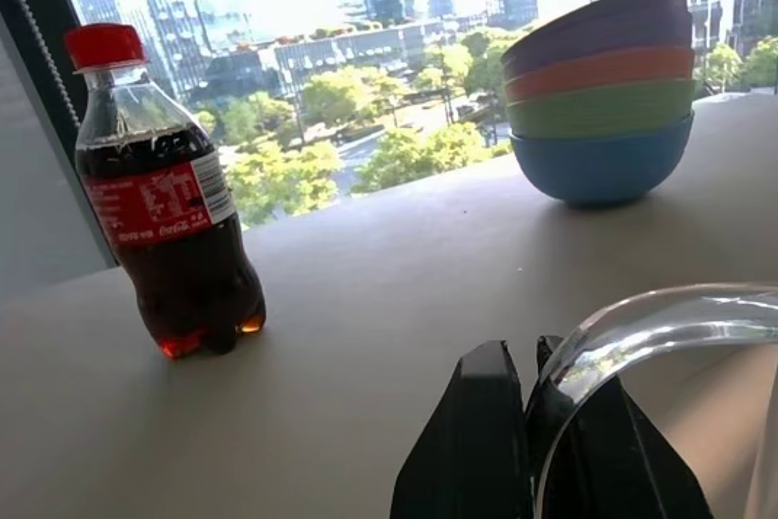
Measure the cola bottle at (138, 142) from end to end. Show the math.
Actual span ≈ 15.4 cm
Endpoints: (89, 25), (227, 350)
Apparent span = √((227 − 89)² + (350 − 25)²) = 353 px
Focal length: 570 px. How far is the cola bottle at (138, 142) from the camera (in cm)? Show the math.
Depth = focal length × actual span / apparent span = 570 × 15.4 / 353 = 24.9 cm
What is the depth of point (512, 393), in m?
0.074
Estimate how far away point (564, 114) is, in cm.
35.8
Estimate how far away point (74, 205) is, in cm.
57.4
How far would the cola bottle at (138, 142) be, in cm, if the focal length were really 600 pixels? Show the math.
Depth = focal length × actual span / apparent span = 600 × 15.4 / 353 = 26.2 cm
